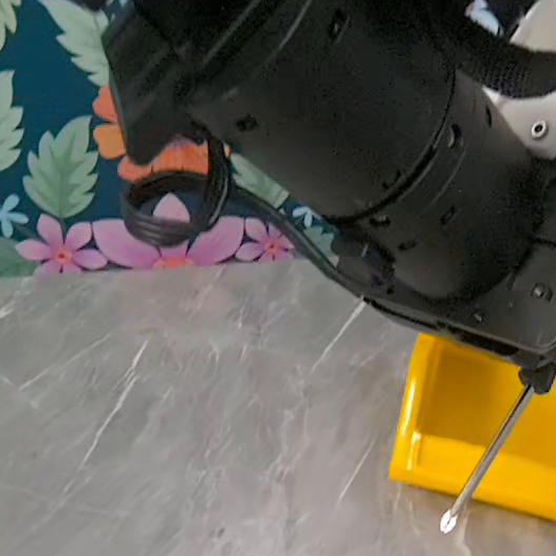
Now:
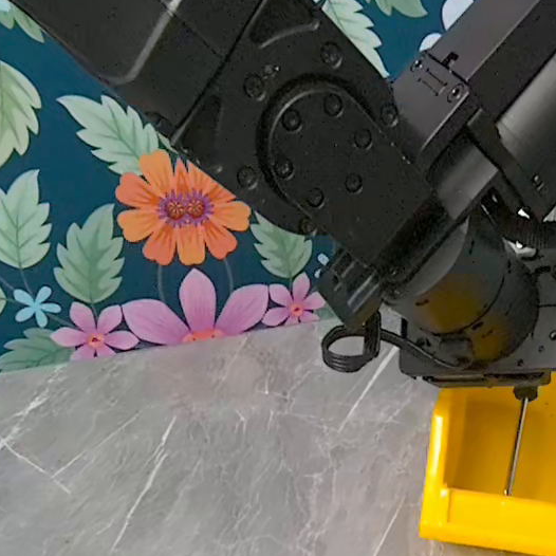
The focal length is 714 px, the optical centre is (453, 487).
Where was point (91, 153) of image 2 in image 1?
[70, 60]
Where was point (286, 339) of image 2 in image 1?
[262, 275]
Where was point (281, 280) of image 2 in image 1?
[258, 214]
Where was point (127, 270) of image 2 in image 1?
[99, 187]
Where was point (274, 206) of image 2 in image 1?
moved
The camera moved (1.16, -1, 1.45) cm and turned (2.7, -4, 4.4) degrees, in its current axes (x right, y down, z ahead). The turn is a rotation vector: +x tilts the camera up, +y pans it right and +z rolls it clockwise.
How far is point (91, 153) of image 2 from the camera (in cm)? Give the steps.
Match in image 1: (70, 60)
Lens distortion: small, but non-square pixels can throw off triangulation
Estimated depth ≈ 53.5 cm
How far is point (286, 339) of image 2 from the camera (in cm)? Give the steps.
Match in image 1: (262, 275)
Lens distortion: small, but non-square pixels can throw off triangulation
Estimated depth ≈ 59.4 cm
